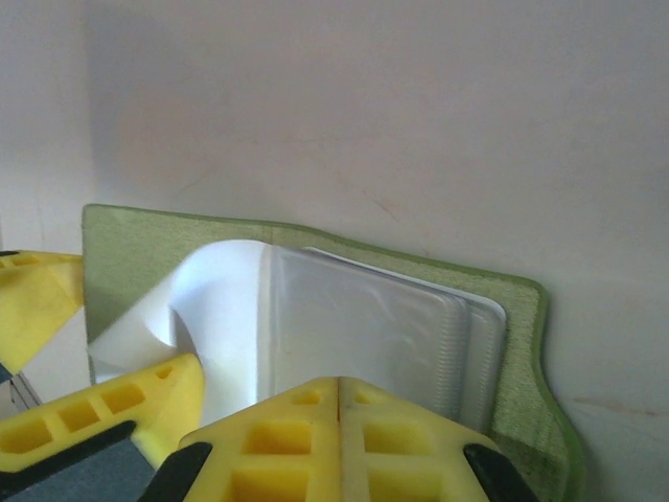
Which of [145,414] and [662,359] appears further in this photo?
[145,414]

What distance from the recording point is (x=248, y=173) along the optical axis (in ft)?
0.49

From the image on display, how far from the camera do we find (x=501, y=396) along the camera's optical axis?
9.5 cm

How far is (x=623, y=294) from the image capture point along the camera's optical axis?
77 millimetres

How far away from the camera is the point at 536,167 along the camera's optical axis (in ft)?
0.28

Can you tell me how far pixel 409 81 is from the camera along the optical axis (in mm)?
102

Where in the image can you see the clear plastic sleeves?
(366, 323)

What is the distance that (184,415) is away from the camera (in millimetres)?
126

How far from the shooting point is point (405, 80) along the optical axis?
0.337 ft

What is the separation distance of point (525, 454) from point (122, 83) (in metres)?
0.24

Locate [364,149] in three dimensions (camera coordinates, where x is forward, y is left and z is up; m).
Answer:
(0.114, -0.009, 0.028)

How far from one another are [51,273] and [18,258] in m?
0.02

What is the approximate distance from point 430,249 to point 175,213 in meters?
0.11

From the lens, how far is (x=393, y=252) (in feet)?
0.36

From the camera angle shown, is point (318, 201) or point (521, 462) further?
point (318, 201)

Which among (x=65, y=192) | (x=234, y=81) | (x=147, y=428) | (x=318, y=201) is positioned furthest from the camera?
(x=65, y=192)

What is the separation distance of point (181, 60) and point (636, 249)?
0.576ft

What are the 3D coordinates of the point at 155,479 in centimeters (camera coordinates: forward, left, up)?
(5.6, 2.4, -3.1)
